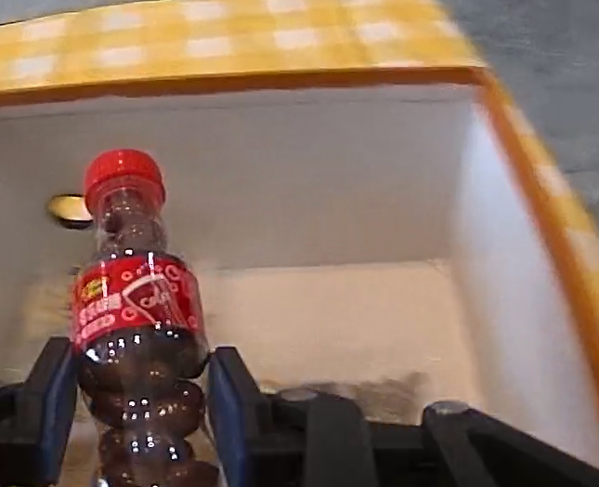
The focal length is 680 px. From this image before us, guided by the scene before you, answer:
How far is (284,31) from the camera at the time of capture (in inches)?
19.85

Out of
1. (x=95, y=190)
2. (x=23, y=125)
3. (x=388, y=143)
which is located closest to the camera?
(x=95, y=190)

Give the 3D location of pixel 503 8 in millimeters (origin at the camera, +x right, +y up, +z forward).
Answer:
(445, 473, 1363)

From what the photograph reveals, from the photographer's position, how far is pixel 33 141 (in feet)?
0.906

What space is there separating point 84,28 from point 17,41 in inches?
2.19

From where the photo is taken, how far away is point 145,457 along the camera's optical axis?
0.120 metres

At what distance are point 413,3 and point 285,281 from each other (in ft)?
0.994

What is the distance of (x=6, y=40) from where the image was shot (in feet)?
1.673

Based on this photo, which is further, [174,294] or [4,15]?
[4,15]

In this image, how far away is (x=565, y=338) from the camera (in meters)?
0.212

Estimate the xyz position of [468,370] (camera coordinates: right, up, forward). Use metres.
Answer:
(0.079, -0.058, 0.313)

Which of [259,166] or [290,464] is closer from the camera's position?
[290,464]

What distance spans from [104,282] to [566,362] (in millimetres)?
148

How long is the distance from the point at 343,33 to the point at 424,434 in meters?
0.446

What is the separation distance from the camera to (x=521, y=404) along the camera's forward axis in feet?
0.829

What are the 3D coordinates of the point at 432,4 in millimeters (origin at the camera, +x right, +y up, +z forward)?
(113, 189, 536)

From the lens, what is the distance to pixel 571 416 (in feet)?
0.672

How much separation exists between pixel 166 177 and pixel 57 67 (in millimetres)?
238

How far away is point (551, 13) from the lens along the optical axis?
1.361 metres

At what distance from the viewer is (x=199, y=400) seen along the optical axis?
130 mm

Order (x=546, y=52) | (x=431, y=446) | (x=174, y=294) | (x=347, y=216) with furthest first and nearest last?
(x=546, y=52), (x=347, y=216), (x=174, y=294), (x=431, y=446)

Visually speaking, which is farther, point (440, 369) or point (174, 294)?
point (440, 369)

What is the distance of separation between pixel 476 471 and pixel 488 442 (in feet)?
0.035
